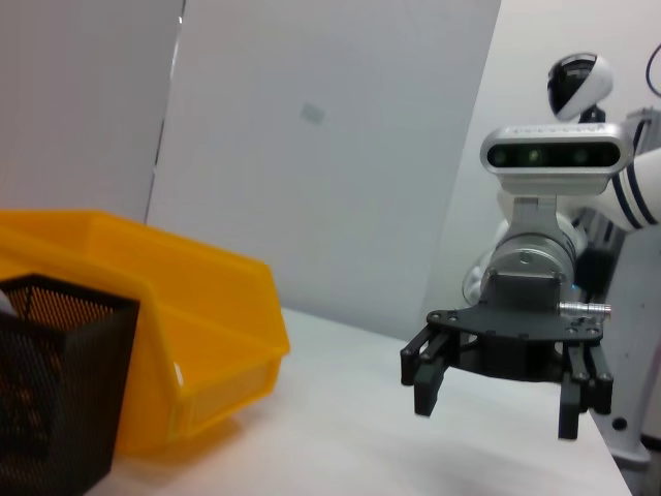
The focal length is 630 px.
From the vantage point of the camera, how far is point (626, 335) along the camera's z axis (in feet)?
6.160

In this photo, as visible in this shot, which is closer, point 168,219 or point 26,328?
point 26,328

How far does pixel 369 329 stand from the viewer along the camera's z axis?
0.852 metres

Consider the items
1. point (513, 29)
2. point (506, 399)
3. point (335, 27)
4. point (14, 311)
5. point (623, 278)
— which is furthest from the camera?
point (513, 29)

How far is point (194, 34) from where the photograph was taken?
2.714 ft

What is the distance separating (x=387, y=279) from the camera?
2.752 feet

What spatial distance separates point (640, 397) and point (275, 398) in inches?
66.65

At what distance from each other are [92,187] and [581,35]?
2160 millimetres

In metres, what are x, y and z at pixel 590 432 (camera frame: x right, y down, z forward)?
(0.264, 0.180, 0.629)

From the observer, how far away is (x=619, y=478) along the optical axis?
0.536m

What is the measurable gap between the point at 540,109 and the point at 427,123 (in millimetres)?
1783

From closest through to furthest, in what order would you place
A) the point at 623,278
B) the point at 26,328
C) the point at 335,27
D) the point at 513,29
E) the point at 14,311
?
the point at 26,328 → the point at 14,311 → the point at 335,27 → the point at 623,278 → the point at 513,29

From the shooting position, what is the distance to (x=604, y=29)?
2.339m

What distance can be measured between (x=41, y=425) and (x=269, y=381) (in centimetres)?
19.4

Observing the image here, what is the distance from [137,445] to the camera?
1.265 ft

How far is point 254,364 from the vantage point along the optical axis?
0.446 m

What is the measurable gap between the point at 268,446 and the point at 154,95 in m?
0.520

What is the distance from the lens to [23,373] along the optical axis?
0.306 meters

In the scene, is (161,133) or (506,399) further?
(161,133)

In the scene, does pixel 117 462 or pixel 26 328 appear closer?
pixel 26 328

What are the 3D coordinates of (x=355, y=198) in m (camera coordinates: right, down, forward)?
(0.042, -0.069, 0.831)

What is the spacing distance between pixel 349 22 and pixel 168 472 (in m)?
0.604

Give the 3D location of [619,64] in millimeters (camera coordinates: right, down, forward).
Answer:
(1091, -689, 2349)
